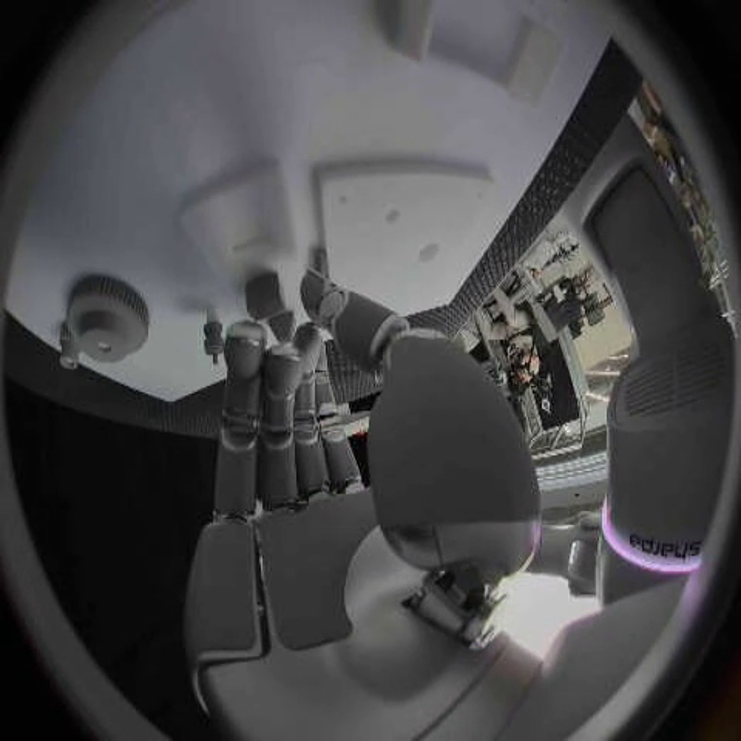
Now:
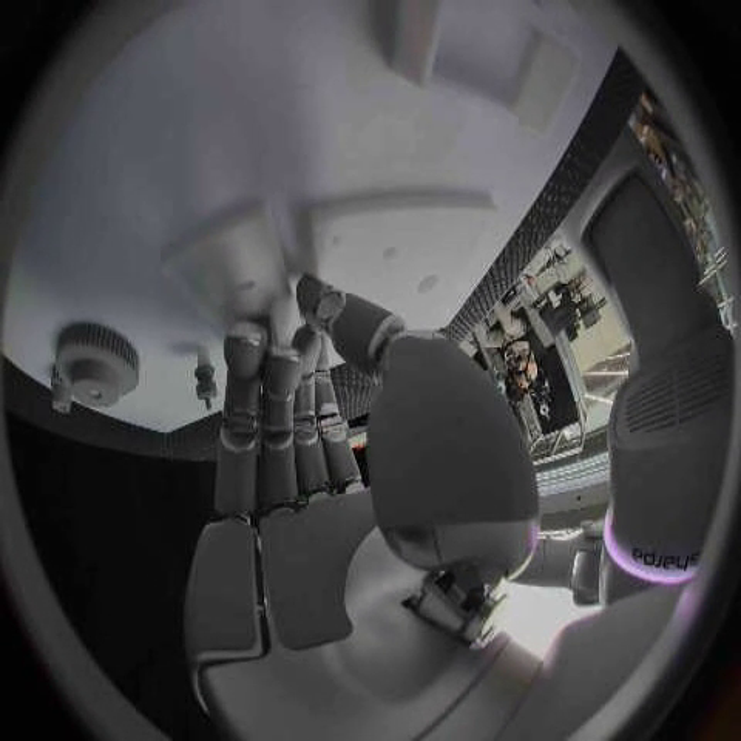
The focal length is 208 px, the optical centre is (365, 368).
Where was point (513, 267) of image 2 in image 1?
[514, 247]
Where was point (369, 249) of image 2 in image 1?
[373, 212]
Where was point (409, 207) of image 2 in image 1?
[410, 173]
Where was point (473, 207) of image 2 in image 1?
[471, 178]
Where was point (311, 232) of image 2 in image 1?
[320, 191]
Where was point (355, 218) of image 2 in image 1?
[361, 180]
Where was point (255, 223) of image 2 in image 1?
[270, 178]
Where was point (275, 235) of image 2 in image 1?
[287, 192]
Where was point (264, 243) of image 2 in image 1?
[277, 198]
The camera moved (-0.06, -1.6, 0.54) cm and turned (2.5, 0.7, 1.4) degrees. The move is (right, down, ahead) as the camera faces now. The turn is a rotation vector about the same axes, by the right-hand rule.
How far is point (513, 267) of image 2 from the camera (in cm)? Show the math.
Same point in image 1: (514, 247)
Lens distortion: too large to triangulate
Estimated depth ≈ 19.8 cm
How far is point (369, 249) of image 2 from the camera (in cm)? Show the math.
Same point in image 1: (373, 212)
Lens distortion: too large to triangulate
Estimated depth ≈ 10.2 cm
